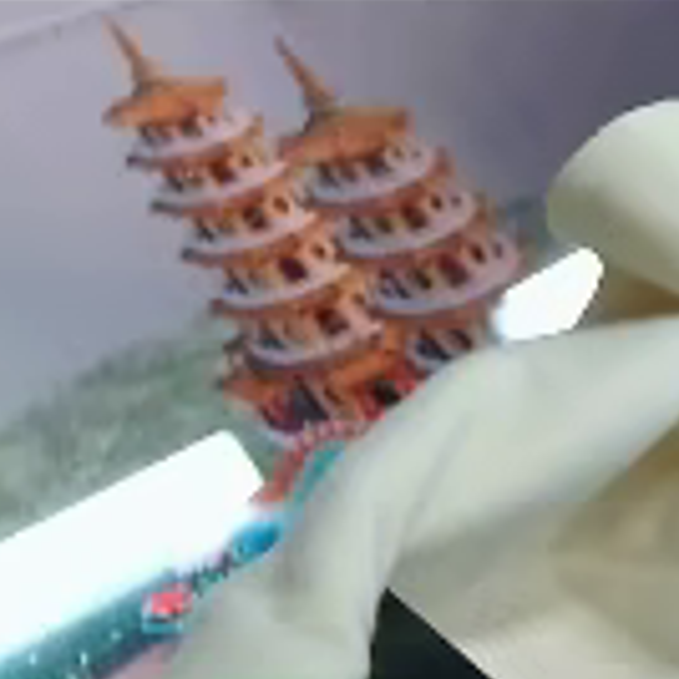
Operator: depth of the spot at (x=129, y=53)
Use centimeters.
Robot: It's 77.3 cm away.
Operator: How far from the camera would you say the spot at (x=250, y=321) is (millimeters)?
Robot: I'd estimate 707 mm.
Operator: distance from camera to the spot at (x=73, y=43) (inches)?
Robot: The spot at (x=73, y=43) sits about 30.0 in away.
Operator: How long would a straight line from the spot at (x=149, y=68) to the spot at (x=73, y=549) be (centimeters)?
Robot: They're about 32.4 cm apart.
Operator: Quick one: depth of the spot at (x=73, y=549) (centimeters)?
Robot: Close to 59.8 cm.
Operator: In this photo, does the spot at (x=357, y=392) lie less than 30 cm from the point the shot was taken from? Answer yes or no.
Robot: No
